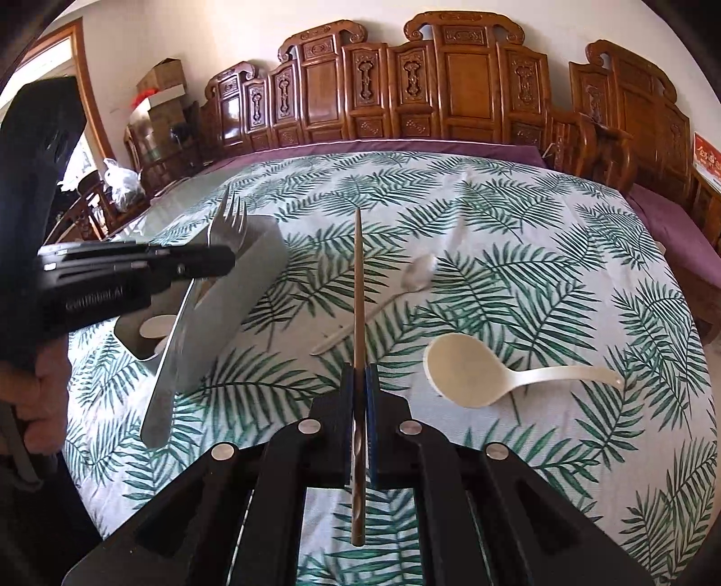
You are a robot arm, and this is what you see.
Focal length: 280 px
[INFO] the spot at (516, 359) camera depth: 7.2 inches.
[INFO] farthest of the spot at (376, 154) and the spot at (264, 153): The spot at (264, 153).
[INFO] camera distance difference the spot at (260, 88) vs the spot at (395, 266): 35.1 inches.
